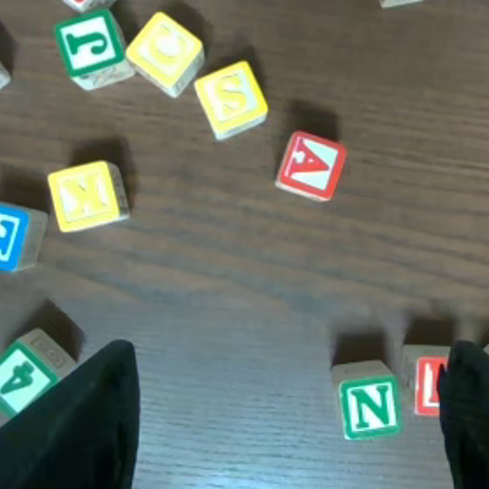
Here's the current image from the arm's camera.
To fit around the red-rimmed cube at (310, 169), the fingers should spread 3.0 cm.
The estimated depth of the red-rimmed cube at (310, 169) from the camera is 29.5 cm.
